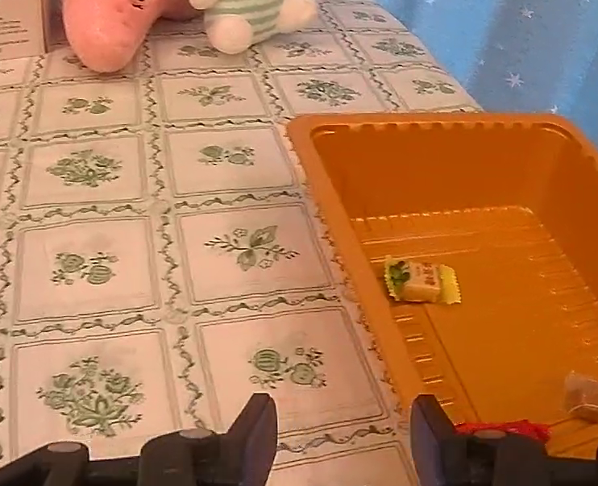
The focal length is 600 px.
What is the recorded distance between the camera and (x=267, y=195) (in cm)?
39.4

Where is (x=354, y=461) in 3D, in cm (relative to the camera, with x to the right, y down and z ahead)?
(2.5, 10.1, 26.6)

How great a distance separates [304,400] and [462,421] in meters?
0.081

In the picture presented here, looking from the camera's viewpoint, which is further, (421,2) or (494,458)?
(421,2)

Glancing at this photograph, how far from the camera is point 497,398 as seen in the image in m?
0.299

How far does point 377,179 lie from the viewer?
1.241 feet

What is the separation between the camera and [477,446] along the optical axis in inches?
3.88

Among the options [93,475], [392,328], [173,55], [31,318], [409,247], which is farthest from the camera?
[173,55]

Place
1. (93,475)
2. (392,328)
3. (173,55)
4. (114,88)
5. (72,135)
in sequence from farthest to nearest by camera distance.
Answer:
(173,55) → (114,88) → (72,135) → (392,328) → (93,475)

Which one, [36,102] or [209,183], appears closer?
[209,183]

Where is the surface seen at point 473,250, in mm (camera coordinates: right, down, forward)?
(113, 4, 381)

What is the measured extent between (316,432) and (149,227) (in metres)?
0.164

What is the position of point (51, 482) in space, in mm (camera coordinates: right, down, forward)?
(-38, 35, 79)

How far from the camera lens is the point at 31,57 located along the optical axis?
0.506 metres

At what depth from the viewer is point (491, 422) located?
287mm

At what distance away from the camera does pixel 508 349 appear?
32.4 centimetres

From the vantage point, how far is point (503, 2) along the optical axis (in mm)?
796

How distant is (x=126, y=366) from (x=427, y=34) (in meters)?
0.714

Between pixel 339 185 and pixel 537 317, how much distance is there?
0.147 meters

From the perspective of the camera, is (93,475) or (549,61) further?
(549,61)

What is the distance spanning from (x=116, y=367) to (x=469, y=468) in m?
0.229

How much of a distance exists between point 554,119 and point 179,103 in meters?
0.284

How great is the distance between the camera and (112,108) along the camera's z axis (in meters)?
0.448
